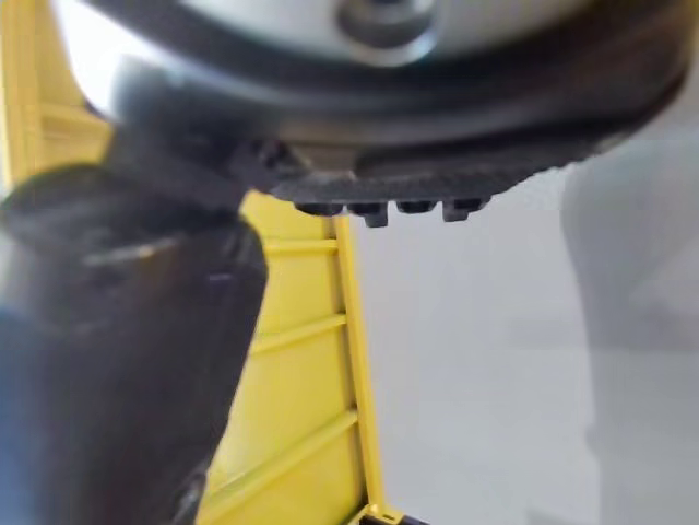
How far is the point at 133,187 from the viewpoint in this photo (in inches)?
2.47

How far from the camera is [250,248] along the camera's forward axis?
0.076 meters

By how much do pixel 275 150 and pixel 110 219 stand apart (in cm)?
3.1

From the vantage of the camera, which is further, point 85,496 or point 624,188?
point 624,188

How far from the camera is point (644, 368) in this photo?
4.93 inches

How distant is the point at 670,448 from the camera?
161 mm

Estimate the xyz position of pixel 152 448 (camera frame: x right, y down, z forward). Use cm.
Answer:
(-4.4, 3.8, 7.1)

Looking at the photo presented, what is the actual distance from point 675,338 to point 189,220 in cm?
21.2

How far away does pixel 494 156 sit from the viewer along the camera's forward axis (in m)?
0.066

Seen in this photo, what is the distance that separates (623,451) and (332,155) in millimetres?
155

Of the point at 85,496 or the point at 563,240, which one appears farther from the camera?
the point at 563,240

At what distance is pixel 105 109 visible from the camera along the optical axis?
5.8cm

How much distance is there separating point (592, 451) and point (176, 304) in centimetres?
19.1

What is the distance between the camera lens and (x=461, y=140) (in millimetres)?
62

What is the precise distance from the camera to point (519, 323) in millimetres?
145

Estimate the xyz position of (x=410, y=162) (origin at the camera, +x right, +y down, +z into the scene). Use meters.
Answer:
(0.010, -0.021, 0.065)

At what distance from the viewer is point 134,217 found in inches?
2.36

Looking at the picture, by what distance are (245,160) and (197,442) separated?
6.7 cm

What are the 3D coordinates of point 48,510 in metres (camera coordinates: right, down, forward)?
(-0.056, 0.044, 0.058)

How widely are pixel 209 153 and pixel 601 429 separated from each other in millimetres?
173

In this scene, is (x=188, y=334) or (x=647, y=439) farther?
(x=647, y=439)
